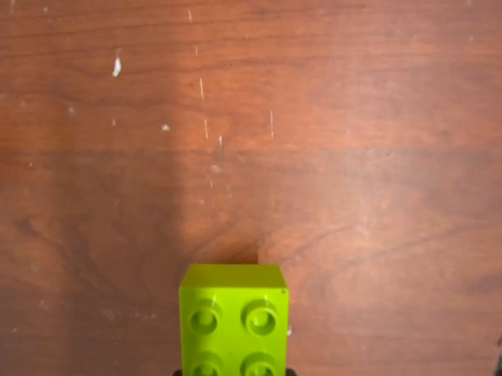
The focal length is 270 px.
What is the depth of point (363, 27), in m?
0.093
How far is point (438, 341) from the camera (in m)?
0.116
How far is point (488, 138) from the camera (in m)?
0.097
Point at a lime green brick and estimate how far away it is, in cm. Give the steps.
Location: (232, 298)
Endpoints: (182, 361), (285, 361)
Apparent span = 285 - 182 = 103 px
Physical span ≈ 2.8 cm
Distance from the camera = focal length × physical span / apparent span = 270 × 2.8 / 103 = 7.3 cm
